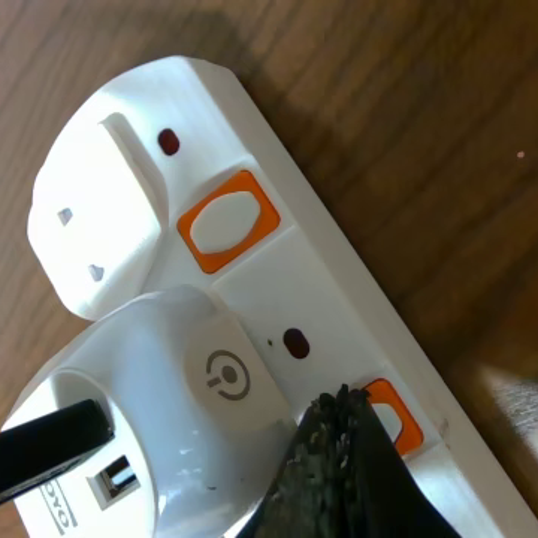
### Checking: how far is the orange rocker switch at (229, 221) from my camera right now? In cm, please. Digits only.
11

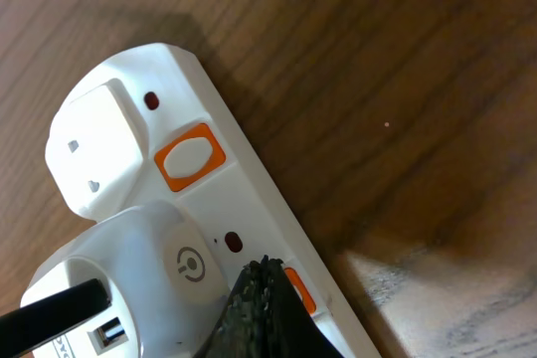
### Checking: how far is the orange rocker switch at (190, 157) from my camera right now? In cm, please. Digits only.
11

